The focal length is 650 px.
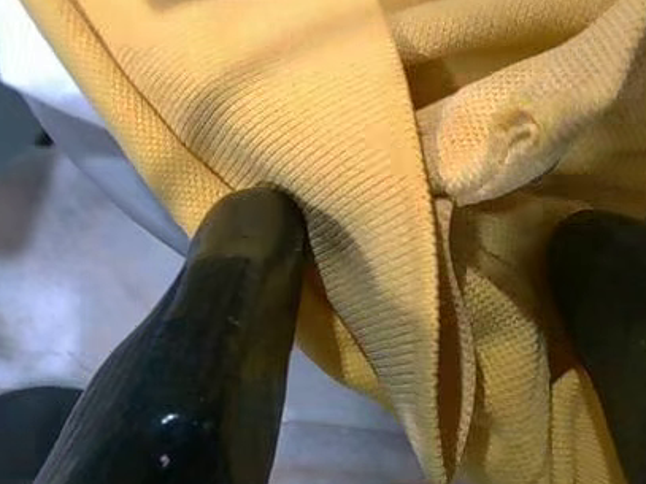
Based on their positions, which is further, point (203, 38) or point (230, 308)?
point (203, 38)

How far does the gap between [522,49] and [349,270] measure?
40 millimetres

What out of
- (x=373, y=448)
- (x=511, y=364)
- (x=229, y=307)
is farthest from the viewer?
(x=373, y=448)

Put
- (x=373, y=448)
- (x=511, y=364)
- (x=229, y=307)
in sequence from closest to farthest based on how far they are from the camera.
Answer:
(x=229, y=307) → (x=511, y=364) → (x=373, y=448)

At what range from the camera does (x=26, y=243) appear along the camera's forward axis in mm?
803

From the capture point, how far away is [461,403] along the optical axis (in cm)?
8.9

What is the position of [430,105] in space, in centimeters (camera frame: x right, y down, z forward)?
(1.5, -1.9, 8.9)

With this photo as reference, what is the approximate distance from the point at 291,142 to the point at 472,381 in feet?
0.138

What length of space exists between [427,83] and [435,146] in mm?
14

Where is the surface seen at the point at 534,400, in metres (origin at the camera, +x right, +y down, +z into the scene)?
(0.031, 0.023, 0.092)

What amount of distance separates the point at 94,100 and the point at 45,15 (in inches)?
0.68

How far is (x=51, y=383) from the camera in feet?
2.522

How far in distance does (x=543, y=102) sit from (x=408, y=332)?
0.114 feet

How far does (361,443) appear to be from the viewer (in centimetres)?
71.2

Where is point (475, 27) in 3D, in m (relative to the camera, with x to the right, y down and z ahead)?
(0.022, -0.031, 0.090)

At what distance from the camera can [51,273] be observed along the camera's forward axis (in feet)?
2.600

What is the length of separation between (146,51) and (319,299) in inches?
1.94

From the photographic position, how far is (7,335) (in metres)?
0.787

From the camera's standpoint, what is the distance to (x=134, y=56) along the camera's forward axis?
0.107m

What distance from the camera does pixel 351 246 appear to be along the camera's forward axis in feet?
0.290

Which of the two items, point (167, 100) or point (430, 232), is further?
point (167, 100)

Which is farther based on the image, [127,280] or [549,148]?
[127,280]

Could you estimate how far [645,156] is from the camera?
0.092 metres
